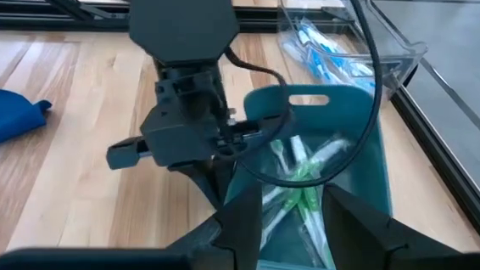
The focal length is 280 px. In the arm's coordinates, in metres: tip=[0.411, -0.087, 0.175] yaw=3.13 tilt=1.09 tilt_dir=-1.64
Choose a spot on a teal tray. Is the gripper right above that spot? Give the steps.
Teal tray: at (353, 101)
Where the gripper would land: below the image
Offset right in the image ≈ 0.109 m
Offset up in the image ≈ 0.210 m
Image right, in the arm's axes = (cos(yaw), sin(yaw)) = (cos(3.13), sin(3.13)) = (-1.000, 0.012)
Image up, in the arm's axes = (-sin(yaw), cos(yaw)) = (-0.012, -1.000)
Move = offset right × image right + offset up × image up = 0.109 × (-1.000, 0.012) + 0.210 × (-0.012, -1.000) = (-0.112, -0.209) m
Target = tip + move = (0.411, -0.087) + (-0.112, -0.209) = (0.299, -0.296) m
Distance to move = √((-0.112)² + (-0.209)²) = 0.237 m
Lined up (within 0.02 m)? 0.237 ≥ 0.02, so no
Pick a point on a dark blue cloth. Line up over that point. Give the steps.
Dark blue cloth: at (19, 115)
Where the gripper would land: below the image
Offset right in the image ≈ -0.288 m
Offset up in the image ≈ 0.182 m
Image right, in the arm's axes = (cos(yaw), sin(yaw)) = (cos(3.13), sin(3.13)) = (-1.000, 0.012)
Image up, in the arm's axes = (-sin(yaw), cos(yaw)) = (-0.012, -1.000)
Move = offset right × image right + offset up × image up = -0.288 × (-1.000, 0.012) + 0.182 × (-0.012, -1.000) = (0.286, -0.185) m
Target = tip + move = (0.411, -0.087) + (0.286, -0.185) = (0.697, -0.272) m
Distance to move = √(0.286² + (-0.185)²) = 0.341 m
Lined up before the move (within 0.02 m)? 0.341 ≥ 0.02, so no
